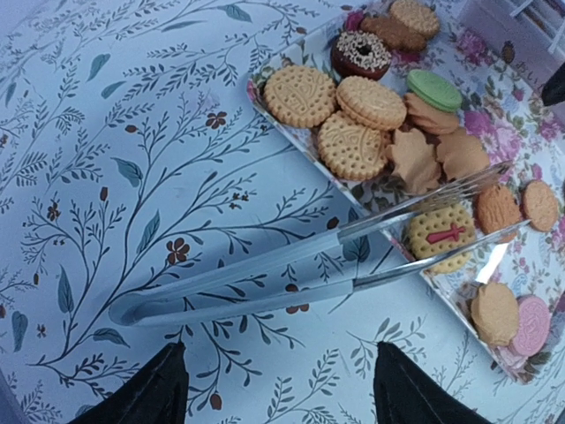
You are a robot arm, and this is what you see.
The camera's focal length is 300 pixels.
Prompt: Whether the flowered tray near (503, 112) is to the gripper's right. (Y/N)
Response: Y

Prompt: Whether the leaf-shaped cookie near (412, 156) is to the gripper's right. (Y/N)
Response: Y

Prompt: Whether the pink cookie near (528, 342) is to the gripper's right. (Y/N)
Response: Y

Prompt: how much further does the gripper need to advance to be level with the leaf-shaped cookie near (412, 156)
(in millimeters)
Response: 101 millimeters from the fingertips.

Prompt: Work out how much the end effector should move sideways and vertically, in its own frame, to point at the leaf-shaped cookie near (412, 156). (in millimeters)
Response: It's 78 millimeters right and 43 millimeters up.

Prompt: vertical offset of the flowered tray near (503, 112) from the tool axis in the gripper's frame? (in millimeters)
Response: Shift 75 millimeters up.

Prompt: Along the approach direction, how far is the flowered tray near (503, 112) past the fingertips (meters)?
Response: 0.154 meters forward.

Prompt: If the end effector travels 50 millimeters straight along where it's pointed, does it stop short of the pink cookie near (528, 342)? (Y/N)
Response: N

